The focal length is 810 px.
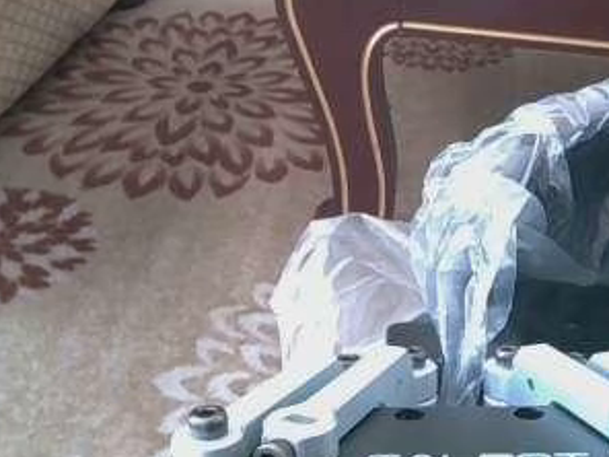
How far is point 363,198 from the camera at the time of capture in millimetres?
853

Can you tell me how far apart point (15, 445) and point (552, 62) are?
3.217 ft

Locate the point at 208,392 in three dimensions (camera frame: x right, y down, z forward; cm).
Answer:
(-8.6, 15.0, 78.3)

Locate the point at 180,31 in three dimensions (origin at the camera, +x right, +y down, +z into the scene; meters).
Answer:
(-0.208, -0.332, 1.377)

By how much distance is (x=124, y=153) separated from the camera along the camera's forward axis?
109.2 cm

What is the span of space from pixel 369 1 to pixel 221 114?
19.60 inches

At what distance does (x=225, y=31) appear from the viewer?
4.536 feet

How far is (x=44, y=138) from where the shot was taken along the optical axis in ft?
3.659

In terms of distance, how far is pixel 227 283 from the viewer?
902mm

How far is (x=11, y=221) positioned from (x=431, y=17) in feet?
1.820

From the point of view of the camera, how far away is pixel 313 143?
111.2cm

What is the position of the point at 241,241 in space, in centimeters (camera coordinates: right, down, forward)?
(-7.0, 1.4, 95.4)

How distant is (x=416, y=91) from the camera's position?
123.1 centimetres

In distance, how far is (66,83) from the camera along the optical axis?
4.050ft

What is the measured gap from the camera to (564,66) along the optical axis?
1.284 metres
